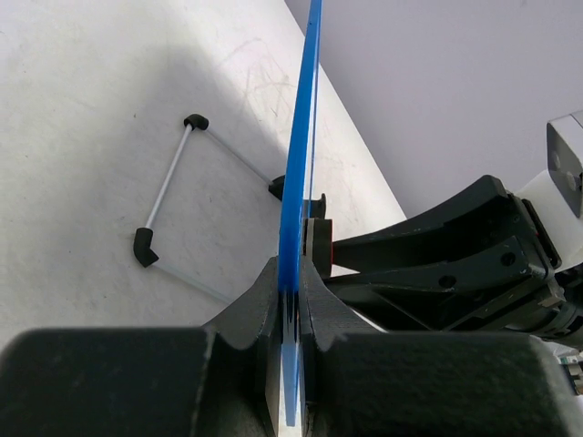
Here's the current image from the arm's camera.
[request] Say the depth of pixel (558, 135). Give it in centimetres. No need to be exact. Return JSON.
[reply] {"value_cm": 18}
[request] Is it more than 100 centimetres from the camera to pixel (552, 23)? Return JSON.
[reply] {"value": false}
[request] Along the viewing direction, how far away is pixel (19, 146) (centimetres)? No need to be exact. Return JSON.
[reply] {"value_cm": 20}
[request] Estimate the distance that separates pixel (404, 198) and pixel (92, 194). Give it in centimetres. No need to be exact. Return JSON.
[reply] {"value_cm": 70}
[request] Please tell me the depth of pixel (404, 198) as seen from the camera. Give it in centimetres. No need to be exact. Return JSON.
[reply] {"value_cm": 81}
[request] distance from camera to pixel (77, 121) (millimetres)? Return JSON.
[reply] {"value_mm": 240}
